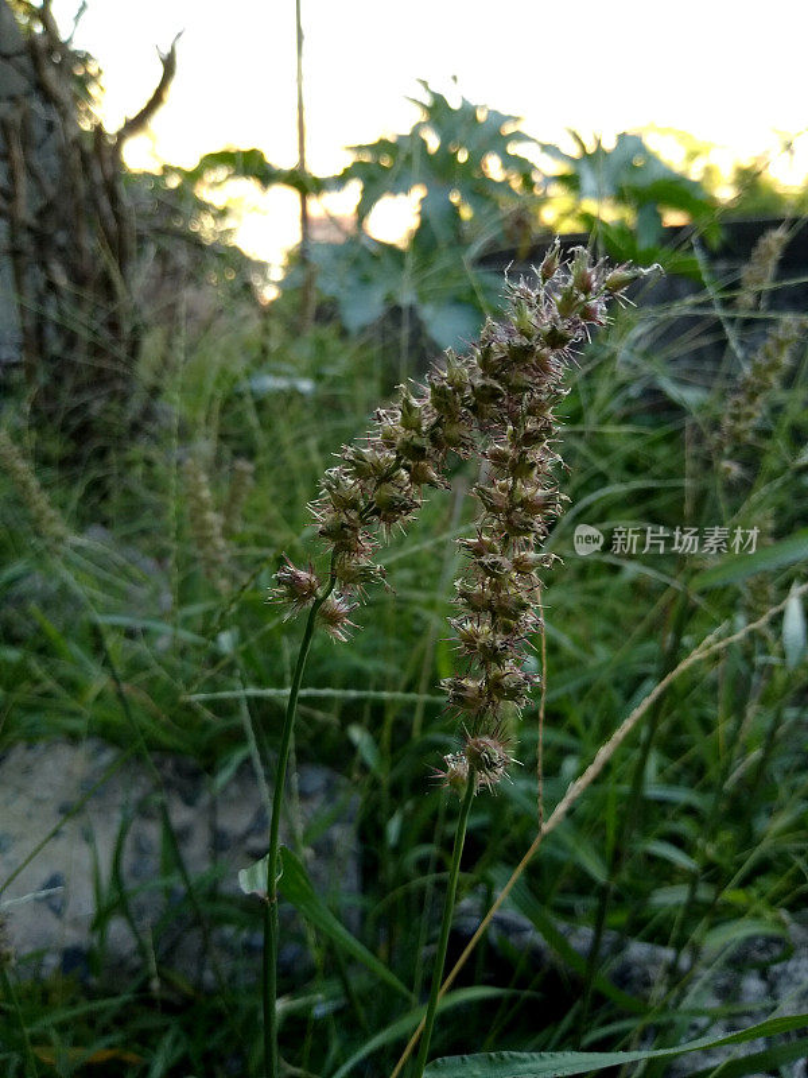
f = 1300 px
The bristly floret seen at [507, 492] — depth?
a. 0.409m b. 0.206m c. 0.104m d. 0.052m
b
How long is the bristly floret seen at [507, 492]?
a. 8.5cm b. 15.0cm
a
